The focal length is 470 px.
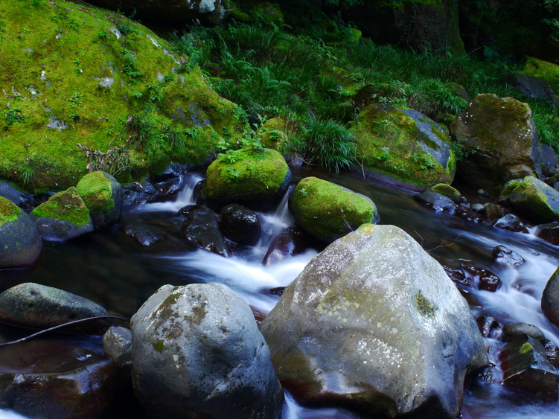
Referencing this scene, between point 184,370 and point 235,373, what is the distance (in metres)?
0.31

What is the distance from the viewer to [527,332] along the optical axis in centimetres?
470

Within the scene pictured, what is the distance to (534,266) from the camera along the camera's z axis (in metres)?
6.46

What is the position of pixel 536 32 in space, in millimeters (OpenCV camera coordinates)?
(9682, -6685, 18355)

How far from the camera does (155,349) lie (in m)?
2.78

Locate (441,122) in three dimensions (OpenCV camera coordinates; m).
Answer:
(3.80, -2.05, 11.28)

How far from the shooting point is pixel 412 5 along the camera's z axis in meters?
16.1

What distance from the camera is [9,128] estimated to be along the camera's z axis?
19.4 feet

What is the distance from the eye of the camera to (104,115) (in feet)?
21.9

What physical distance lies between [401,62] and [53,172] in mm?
10982

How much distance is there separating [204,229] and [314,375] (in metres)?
2.79

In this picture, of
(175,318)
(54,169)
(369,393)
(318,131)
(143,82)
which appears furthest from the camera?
(318,131)

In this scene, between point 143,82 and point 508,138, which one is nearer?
point 143,82

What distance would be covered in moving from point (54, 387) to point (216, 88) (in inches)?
269

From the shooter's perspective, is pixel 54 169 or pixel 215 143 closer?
pixel 54 169

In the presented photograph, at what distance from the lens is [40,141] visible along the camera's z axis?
600 cm

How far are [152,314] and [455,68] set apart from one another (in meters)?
14.7

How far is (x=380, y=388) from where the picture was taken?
10.8ft

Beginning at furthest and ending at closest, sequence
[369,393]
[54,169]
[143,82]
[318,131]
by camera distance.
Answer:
[318,131]
[143,82]
[54,169]
[369,393]

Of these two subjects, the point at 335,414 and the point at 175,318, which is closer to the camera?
the point at 175,318

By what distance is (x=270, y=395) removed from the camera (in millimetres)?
3061

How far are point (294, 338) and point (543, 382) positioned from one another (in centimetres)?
222

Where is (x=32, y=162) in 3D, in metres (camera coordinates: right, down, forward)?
(-3.16, -0.60, 5.81)
